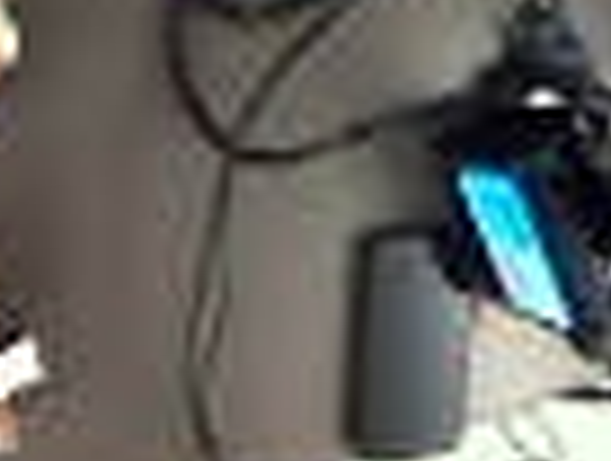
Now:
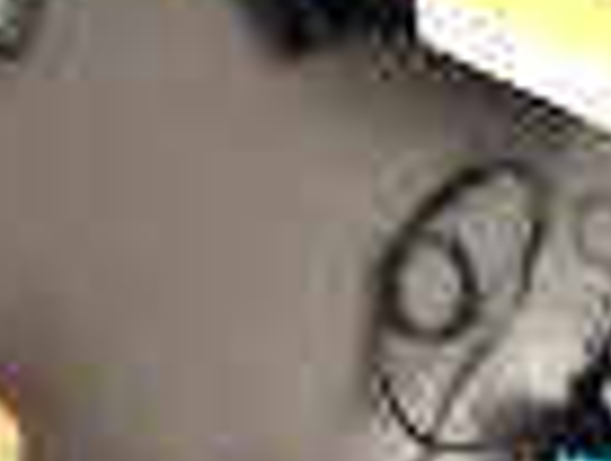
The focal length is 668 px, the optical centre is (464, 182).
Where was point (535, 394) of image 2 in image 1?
[411, 88]
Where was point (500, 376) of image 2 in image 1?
[359, 65]
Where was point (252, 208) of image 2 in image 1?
out of view
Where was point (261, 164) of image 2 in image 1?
out of view
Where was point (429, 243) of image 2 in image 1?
out of view
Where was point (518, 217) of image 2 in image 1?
out of view
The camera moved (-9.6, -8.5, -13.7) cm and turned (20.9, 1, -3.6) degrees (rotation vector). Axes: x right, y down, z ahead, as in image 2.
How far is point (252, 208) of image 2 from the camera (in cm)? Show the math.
Same point in image 1: out of view, so can't triangulate
Depth by eye ≈ 45.5 cm
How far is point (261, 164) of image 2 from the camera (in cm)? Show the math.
Same point in image 1: out of view, so can't triangulate
Depth by eye ≈ 46.4 cm
